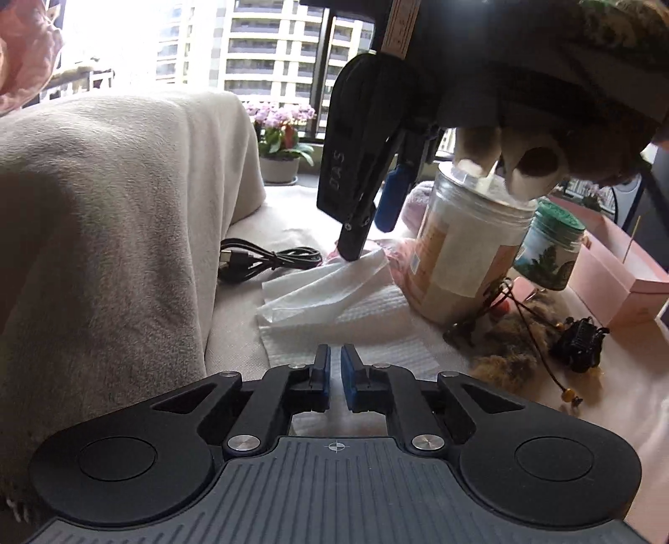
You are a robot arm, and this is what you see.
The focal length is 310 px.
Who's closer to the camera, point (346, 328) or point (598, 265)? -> Point (346, 328)
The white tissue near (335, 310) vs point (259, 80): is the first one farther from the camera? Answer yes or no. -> No
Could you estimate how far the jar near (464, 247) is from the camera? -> 0.177 m
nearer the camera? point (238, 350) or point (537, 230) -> Point (238, 350)
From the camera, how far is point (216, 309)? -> 0.187 m
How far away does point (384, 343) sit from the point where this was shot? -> 0.185 m
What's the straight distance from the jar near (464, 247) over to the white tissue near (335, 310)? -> 0.086 m
